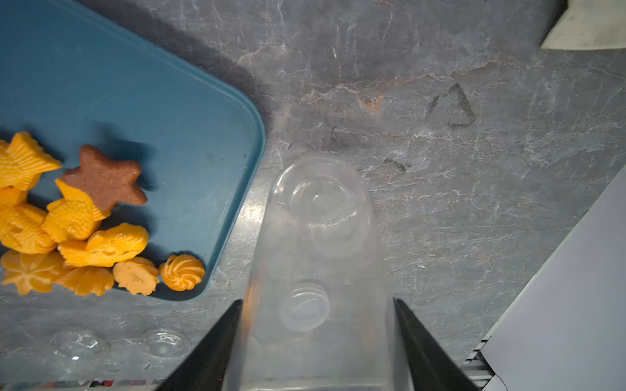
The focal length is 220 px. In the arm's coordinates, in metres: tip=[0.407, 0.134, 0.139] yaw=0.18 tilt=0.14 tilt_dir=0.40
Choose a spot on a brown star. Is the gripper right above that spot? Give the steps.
Brown star: pixel (105, 177)
Spot straight below the gripper: (297, 187)
Gap right in the image ≈ -0.146 m
Gap up in the image ≈ 0.025 m
Image right, in the arm's axes = (cos(yaw), sin(yaw)) = (cos(0.18), sin(0.18)) = (0.984, 0.179)
Image up, in the arm's axes = (-sin(yaw), cos(yaw)) = (-0.179, 0.984)
Move = gap right × image right + gap up × image up = -0.146 × (0.984, 0.179) + 0.025 × (-0.179, 0.984) = (-0.148, -0.002) m
New position = tip + move = (0.407, 0.134) + (-0.148, -0.002) = (0.259, 0.132) m
Distance to move = √((-0.148)² + (-0.002)²) = 0.148 m
Lined up (within 0.02 m)? 0.148 ≥ 0.02, so no
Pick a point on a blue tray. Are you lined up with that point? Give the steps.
Blue tray: pixel (92, 86)
Spot straight below the gripper: (297, 187)
Gap right in the image ≈ -0.142 m
Gap up in the image ≈ 0.083 m
Image right, in the arm's axes = (cos(yaw), sin(yaw)) = (cos(0.18), sin(0.18)) = (0.984, 0.179)
Image up, in the arm's axes = (-sin(yaw), cos(yaw)) = (-0.179, 0.984)
Move = gap right × image right + gap up × image up = -0.142 × (0.984, 0.179) + 0.083 × (-0.179, 0.984) = (-0.155, 0.056) m
New position = tip + move = (0.407, 0.134) + (-0.155, 0.056) = (0.252, 0.190) m
Distance to move = √((-0.155)² + 0.056²) = 0.165 m
Lined up (within 0.02 m)? 0.165 ≥ 0.02, so no
